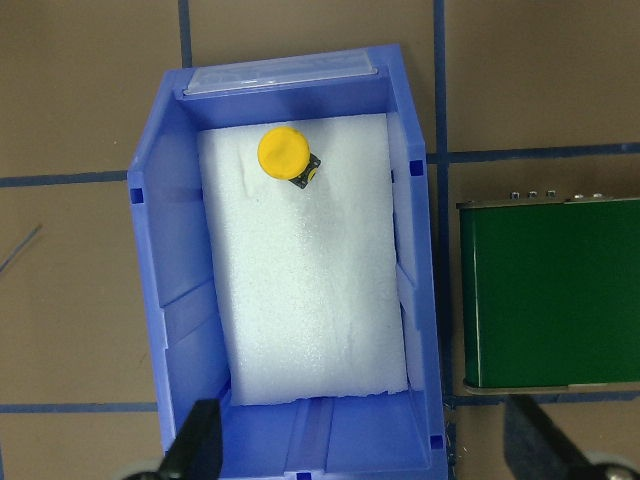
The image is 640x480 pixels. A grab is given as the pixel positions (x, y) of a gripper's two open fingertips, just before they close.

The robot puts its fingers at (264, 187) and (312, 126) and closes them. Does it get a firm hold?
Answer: Yes

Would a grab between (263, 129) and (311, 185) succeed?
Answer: Yes

